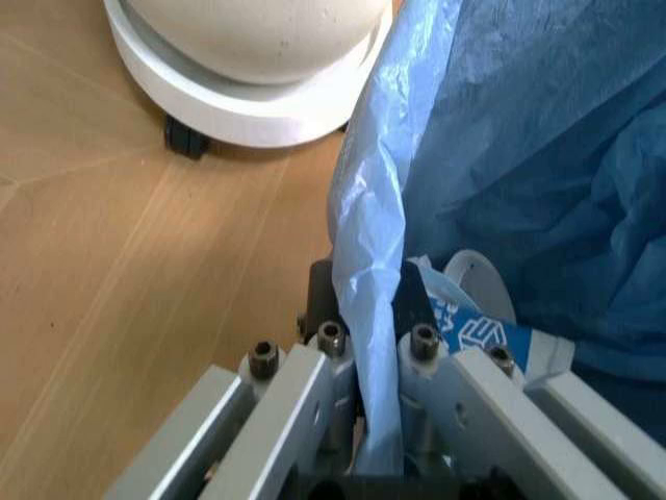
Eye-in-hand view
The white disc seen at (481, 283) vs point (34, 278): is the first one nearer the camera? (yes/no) Yes
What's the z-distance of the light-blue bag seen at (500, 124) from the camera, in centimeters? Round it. I'd estimate 19 cm.
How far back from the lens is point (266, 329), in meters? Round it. I'd say 0.43 m.
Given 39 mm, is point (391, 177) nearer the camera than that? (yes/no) No
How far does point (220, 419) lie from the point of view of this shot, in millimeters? 74 mm from the camera.
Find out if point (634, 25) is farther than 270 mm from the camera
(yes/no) No
